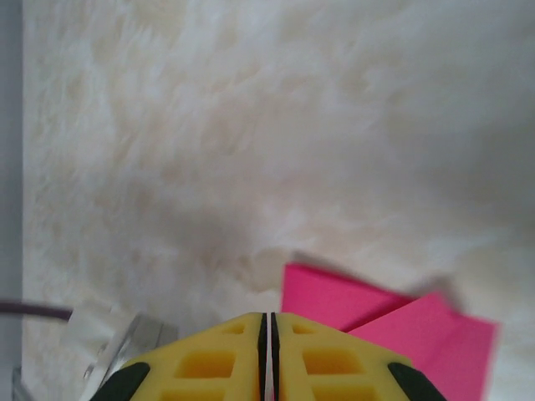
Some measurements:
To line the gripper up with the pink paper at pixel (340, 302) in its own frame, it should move 3.4 cm right and 3.6 cm down.
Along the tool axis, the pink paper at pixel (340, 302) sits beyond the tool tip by 5.0 cm.
